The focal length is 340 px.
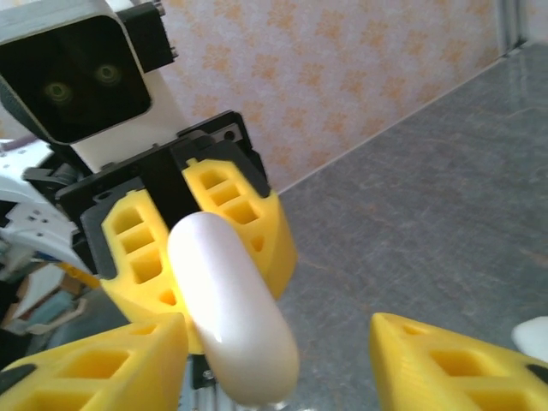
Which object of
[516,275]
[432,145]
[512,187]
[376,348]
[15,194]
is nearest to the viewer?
[376,348]

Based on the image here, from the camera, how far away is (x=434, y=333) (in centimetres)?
7.7

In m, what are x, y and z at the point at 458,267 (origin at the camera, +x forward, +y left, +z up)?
(0.417, -0.227, -0.081)

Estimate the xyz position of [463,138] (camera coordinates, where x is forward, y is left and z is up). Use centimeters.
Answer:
(56.0, -31.4, 10.8)

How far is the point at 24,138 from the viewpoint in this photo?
1.032 feet

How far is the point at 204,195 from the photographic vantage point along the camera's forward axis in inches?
5.07

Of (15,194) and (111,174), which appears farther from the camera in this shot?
(15,194)

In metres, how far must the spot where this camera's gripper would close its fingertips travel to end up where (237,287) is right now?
0.016

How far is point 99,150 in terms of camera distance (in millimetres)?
156

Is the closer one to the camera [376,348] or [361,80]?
[376,348]

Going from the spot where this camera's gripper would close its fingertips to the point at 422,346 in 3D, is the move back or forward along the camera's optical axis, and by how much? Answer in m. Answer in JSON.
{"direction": "back", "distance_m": 0.023}

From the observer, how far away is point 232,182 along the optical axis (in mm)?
131

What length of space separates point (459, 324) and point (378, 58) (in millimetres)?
531

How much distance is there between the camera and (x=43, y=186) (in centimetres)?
26.7

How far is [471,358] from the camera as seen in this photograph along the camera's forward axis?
0.070 m

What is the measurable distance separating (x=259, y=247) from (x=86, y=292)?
903mm

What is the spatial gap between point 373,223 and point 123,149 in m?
0.442

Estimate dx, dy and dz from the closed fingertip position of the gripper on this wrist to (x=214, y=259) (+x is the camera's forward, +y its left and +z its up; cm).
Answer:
(0.5, 1.9, 1.8)

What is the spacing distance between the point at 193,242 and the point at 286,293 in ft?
1.477

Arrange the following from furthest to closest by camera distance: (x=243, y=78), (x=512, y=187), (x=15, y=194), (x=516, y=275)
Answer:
1. (x=243, y=78)
2. (x=512, y=187)
3. (x=516, y=275)
4. (x=15, y=194)

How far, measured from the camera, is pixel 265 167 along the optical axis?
0.773 metres

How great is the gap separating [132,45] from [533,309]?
0.427 metres

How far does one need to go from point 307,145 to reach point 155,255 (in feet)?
2.207

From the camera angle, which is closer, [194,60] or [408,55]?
[194,60]

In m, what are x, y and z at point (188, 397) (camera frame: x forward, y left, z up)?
(0.488, 0.130, -0.287)

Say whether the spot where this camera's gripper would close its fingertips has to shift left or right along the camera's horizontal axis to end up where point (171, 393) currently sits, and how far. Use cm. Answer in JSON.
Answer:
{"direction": "left", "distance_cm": 2.7}

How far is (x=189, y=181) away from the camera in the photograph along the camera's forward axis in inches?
5.28
